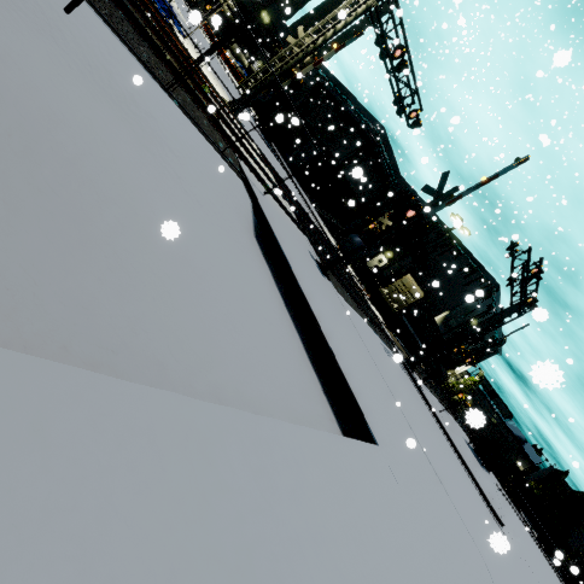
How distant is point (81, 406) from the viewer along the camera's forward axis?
167cm

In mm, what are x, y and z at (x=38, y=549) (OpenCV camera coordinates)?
(-819, 820, 1255)

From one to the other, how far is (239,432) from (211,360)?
1306 mm

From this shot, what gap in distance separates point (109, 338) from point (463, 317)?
7180 cm

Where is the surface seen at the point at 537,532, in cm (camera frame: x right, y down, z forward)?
(4390, 4297, 7932)

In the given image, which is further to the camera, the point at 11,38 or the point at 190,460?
the point at 11,38

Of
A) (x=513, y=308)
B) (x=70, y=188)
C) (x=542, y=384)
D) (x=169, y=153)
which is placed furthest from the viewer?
(x=513, y=308)

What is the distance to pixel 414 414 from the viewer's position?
16.7 metres

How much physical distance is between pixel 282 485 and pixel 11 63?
15.0 feet

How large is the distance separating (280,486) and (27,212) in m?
2.69

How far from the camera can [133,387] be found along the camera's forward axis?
79.7 inches

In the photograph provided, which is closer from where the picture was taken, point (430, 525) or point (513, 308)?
point (430, 525)

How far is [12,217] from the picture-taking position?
245cm

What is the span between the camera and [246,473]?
2604mm

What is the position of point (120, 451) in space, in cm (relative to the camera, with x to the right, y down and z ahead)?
(-77, 70, 173)

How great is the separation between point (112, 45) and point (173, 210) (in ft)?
10.7

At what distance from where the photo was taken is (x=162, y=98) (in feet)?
22.8

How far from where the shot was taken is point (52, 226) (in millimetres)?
2767

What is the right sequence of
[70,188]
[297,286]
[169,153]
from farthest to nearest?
[297,286], [169,153], [70,188]

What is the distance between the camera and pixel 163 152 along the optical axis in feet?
19.7

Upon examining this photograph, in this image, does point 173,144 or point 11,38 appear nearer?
point 11,38

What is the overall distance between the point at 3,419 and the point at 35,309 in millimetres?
1149

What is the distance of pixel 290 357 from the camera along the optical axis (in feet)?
21.2
